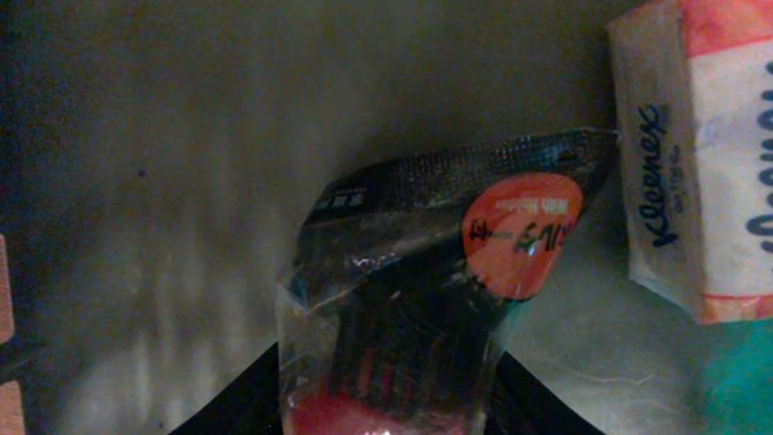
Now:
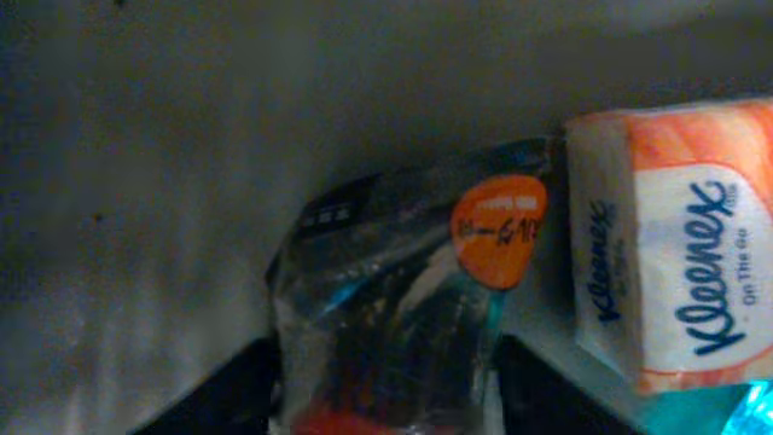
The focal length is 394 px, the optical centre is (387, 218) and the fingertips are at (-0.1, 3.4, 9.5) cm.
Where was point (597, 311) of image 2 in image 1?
[651, 236]
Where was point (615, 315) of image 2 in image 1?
[671, 238]
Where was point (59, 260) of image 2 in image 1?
[113, 215]
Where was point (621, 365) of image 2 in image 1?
[680, 295]
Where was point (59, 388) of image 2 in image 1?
[126, 333]
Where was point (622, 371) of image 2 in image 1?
[682, 302]
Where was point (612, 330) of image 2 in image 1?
[669, 255]
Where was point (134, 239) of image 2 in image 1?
[174, 193]
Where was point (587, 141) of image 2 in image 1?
[632, 36]
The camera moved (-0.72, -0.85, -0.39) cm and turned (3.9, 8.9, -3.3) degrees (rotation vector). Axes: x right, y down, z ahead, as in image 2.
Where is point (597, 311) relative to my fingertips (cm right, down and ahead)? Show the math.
In image 1: (651, 236)
Lens distortion: small
Without the rotation = (651, 236) rotated by (-3.9, -8.9, 3.3) degrees = (569, 273)
Parallax in y = 273 - 311 = -38 px
Pixels from centre = 273 - 218 = 55 px
Depth = (focal length * move down - pixels from centre * move ahead) / parallax = (394 * (-0.85) - 55 * (-0.39)) / (-38) = (-334.9 - (-21.45)) / (-38) = -313.45 / (-38) = 8.2 cm
Right of the camera = (x - centre x) * depth / focal length = (597 - 387) * 8.2 / 394 = 4.4 cm
Down from the camera = (y - centre y) * depth / focal length = (311 - 218) * 8.2 / 394 = 1.9 cm
From the fingertips = (right, down, depth) - fingertips = (4.4, 1.9, 8.2) - (-0.1, 3.4, 9.5) = (4.5, -1.5, -1.3) cm
Between the fingers? no
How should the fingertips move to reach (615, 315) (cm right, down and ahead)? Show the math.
In image 1: (671, 238)
Lens distortion: small
Without the rotation = (671, 238) rotated by (-3.9, -8.9, 3.3) degrees = (586, 275)
Parallax in y = 275 - 315 = -40 px
Pixels from centre = 275 - 218 = 57 px
Depth = (focal length * move down - pixels from centre * move ahead) / parallax = (394 * (-0.85) - 57 * (-0.39)) / (-40) = (-334.9 - (-22.23)) / (-40) = -312.67 / (-40) = 7.8 cm
Right of the camera = (x - centre x) * depth / focal length = (615 - 387) * 7.8 / 394 = 4.5 cm
Down from the camera = (y - centre y) * depth / focal length = (315 - 218) * 7.8 / 394 = 1.9 cm
From the fingertips = (right, down, depth) - fingertips = (4.5, 1.9, 7.8) - (-0.1, 3.4, 9.5) = (4.6, -1.5, -1.7) cm
Between the fingers? no
